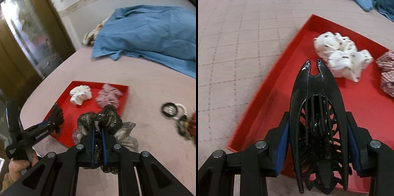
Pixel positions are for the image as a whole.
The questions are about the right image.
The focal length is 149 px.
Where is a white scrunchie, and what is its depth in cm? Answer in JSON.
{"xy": [344, 56], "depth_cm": 18.8}
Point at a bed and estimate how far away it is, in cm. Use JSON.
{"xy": [211, 50], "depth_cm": 18.0}
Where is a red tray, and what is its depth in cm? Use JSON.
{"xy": [387, 123], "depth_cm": 18.9}
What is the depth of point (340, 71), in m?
0.185
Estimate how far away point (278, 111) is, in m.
0.154
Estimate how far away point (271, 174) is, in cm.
6.4
